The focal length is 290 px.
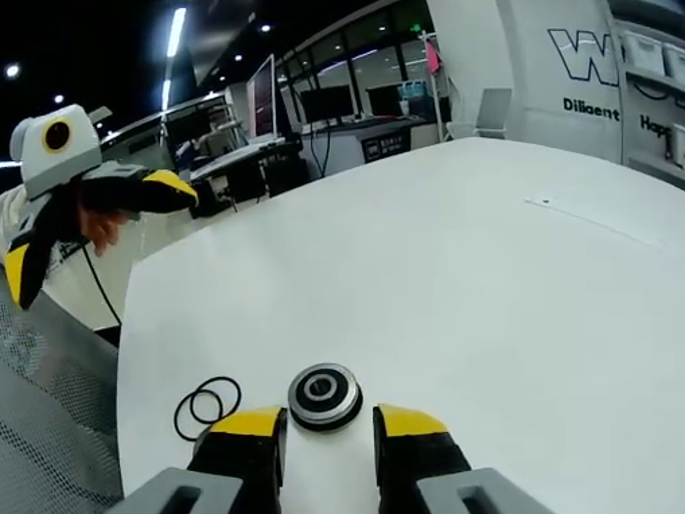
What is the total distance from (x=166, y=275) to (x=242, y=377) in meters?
0.287

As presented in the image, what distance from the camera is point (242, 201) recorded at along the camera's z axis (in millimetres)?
3401

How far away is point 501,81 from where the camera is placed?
1701 millimetres

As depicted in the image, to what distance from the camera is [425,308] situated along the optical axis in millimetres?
223

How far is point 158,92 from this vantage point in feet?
11.287

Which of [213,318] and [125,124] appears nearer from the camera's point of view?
[213,318]

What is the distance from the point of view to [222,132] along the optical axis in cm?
358.2

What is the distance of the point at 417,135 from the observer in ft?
7.362

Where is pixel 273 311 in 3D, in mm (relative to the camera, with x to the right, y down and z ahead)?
(-63, 50, 256)

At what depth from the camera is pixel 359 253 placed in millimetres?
323

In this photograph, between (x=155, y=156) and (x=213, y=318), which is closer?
(x=213, y=318)

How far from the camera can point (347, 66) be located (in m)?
3.586

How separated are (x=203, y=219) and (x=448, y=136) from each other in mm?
2921

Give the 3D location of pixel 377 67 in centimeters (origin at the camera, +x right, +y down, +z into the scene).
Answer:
(52.7, -260.9, 329.4)

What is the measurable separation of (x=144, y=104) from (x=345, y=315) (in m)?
5.437

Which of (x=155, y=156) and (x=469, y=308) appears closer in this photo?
(x=469, y=308)

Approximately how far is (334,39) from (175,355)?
15.494ft
